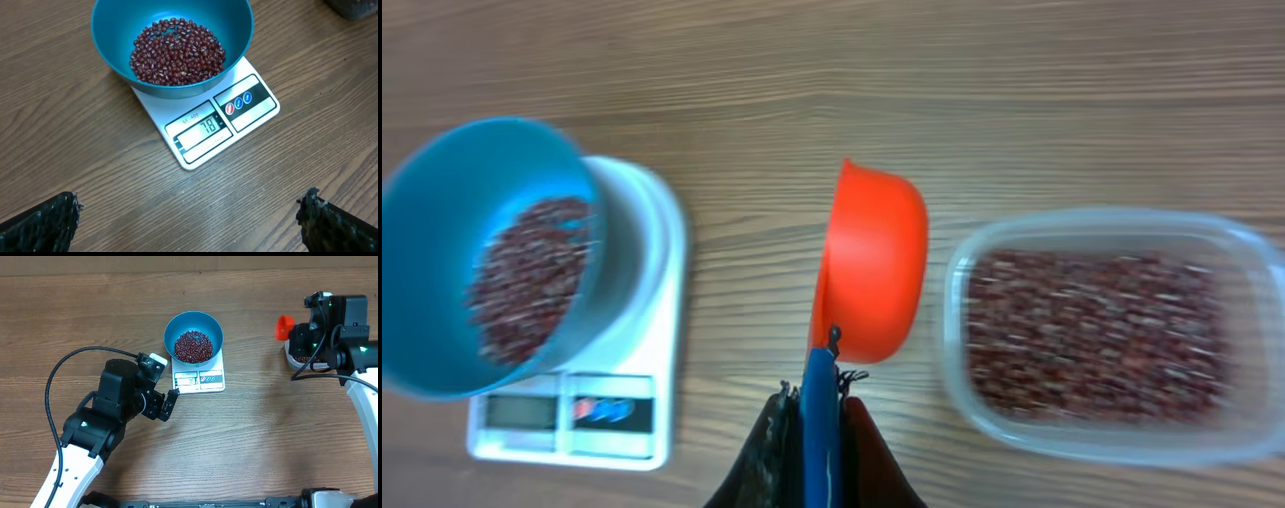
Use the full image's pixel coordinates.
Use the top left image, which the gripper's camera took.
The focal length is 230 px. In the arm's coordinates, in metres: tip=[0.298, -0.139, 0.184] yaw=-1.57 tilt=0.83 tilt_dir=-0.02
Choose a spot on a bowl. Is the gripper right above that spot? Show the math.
Bowl: at (111, 36)
Spot straight below the gripper: (186, 210)
Gap right in the picture ≈ -0.089 m
Gap up in the picture ≈ 0.183 m
Picture right, in the arm's axes = (cos(yaw), sin(yaw)) = (cos(-1.57), sin(-1.57)) = (0.001, -1.000)
Picture up, in the arm's axes = (-sin(yaw), cos(yaw)) = (1.000, 0.001)
Move = gap right * picture right + gap up * picture up = -0.089 * (0.001, -1.000) + 0.183 * (1.000, 0.001) = (0.183, 0.089) m
Goal = tip + move = (0.298, -0.139) + (0.183, 0.089) = (0.481, -0.050) m
Length of the move = sqrt(0.183^2 + 0.089^2) = 0.203 m
Lined up (within 0.02 m)? 0.203 >= 0.02, so no
